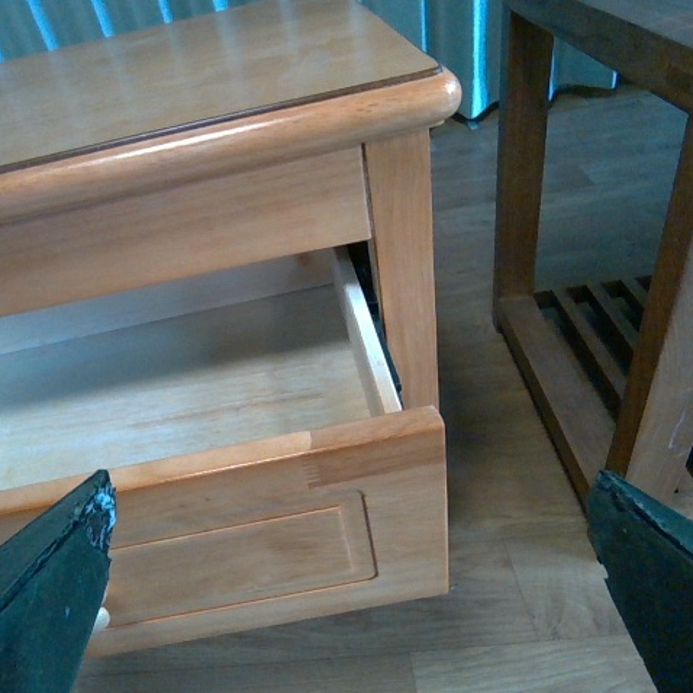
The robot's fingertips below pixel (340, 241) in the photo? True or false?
True.
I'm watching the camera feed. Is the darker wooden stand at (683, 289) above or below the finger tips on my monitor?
The darker wooden stand at (683, 289) appears above the finger tips in the image.
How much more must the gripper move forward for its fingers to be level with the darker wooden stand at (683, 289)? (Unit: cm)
Roughly 27.6 cm.
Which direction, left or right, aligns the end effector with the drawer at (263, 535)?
Left, I think.
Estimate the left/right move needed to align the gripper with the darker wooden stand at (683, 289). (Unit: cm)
I'd say 25.1 cm right.
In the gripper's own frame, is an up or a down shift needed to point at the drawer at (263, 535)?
It's down in the gripper's frame.
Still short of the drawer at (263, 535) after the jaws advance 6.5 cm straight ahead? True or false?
True.
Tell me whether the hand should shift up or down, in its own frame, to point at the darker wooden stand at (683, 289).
Move the gripper down.
